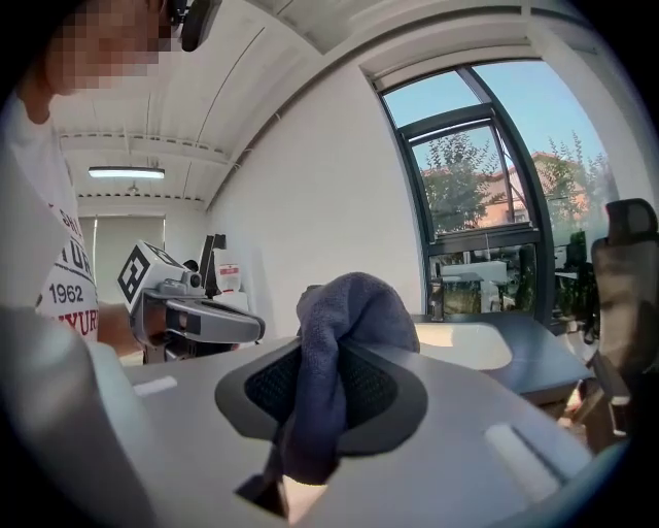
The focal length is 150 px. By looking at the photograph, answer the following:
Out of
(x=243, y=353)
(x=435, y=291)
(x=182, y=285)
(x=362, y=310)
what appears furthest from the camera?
(x=435, y=291)

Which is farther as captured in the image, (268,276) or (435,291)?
(268,276)

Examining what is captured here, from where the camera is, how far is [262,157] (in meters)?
1.65

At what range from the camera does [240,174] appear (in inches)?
81.23

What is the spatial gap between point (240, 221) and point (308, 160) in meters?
1.41

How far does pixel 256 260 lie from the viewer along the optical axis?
5.752 ft

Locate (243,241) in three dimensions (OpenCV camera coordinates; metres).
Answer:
(-1.125, -0.262, 1.982)

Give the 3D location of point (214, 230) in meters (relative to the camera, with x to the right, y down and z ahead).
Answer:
(-2.472, -0.678, 3.012)

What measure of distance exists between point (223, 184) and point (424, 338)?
11.979 feet

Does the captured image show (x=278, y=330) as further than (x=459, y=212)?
Yes

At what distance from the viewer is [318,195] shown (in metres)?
1.11

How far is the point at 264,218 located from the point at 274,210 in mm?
212

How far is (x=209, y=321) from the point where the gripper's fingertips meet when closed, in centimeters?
10.7

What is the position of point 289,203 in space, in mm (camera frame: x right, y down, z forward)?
(-321, -511, 1325)

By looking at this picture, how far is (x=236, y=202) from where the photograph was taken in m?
2.16

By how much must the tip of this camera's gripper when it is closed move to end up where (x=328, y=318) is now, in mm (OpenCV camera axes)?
(9, -18, -14)

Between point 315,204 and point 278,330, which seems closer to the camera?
point 315,204

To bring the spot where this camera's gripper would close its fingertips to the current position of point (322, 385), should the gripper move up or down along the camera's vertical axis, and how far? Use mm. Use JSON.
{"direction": "down", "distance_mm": 23}

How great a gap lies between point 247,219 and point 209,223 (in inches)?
91.16

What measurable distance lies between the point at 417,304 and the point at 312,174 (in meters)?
1.15

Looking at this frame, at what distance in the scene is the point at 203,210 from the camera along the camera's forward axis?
3.16 m

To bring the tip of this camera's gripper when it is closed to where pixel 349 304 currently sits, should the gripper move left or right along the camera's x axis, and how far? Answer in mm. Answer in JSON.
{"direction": "right", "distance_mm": 22}

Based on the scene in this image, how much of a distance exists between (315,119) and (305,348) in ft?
5.39

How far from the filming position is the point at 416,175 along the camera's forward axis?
902 mm

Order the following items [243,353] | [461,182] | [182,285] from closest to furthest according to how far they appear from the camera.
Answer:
[243,353], [182,285], [461,182]

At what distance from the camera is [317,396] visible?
0.08m

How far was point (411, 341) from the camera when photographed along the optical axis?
92mm
